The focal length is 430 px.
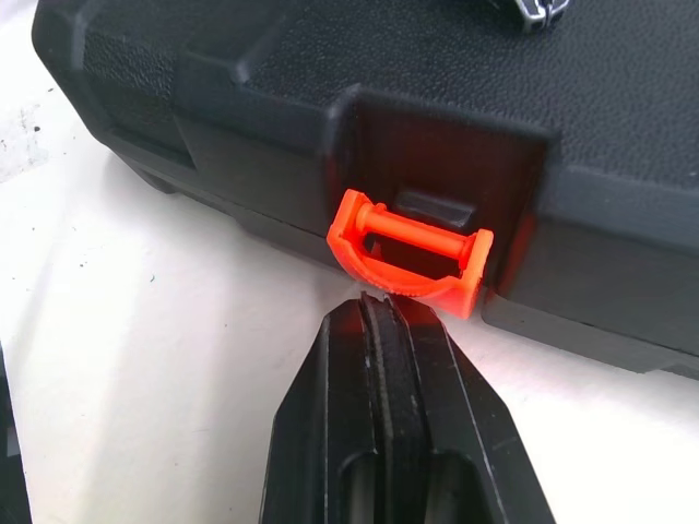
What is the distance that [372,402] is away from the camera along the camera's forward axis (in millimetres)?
61

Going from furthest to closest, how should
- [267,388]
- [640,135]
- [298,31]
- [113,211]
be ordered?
1. [113,211]
2. [267,388]
3. [298,31]
4. [640,135]

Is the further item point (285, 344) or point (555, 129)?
point (285, 344)

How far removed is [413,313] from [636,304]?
3.8cm

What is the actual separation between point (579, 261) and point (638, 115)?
0.024 meters

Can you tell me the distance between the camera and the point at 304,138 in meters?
0.076

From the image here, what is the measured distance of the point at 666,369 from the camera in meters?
0.089

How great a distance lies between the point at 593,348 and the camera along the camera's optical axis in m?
0.090

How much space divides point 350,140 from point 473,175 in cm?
2.3

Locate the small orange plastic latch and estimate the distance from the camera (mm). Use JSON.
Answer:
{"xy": [412, 252], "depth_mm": 85}

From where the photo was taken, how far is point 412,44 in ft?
0.252

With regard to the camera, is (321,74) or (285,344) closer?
(321,74)

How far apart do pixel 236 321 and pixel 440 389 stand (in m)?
0.079

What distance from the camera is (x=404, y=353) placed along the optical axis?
0.071 m

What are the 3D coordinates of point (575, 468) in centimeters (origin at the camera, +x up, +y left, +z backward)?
(-4.6, -5.1, -9.2)

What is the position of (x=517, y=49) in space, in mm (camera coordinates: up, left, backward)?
(36, -29, -72)

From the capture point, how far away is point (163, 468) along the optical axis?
0.110 m

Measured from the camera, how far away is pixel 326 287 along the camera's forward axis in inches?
4.95
